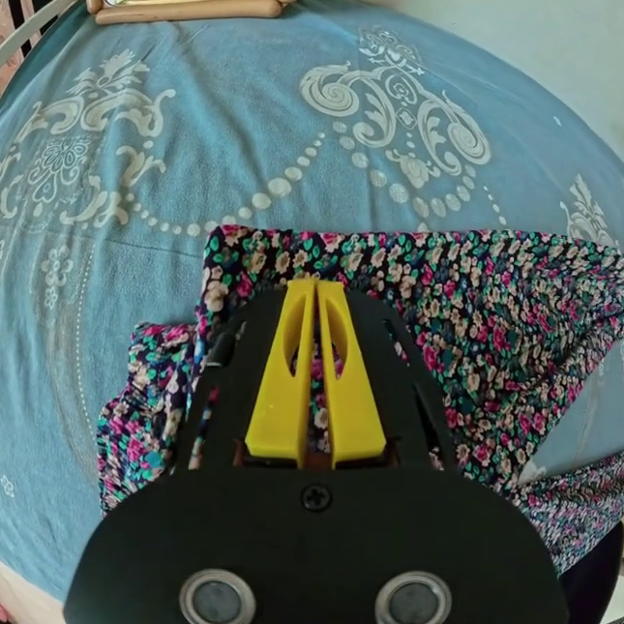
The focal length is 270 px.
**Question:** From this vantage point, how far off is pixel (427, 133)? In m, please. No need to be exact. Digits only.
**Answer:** 0.29

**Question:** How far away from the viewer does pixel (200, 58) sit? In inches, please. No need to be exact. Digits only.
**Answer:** 10

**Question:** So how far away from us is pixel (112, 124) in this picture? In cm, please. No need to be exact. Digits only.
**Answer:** 23

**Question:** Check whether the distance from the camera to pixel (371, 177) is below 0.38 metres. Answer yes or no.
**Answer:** yes

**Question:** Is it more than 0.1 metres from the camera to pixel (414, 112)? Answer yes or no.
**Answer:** yes

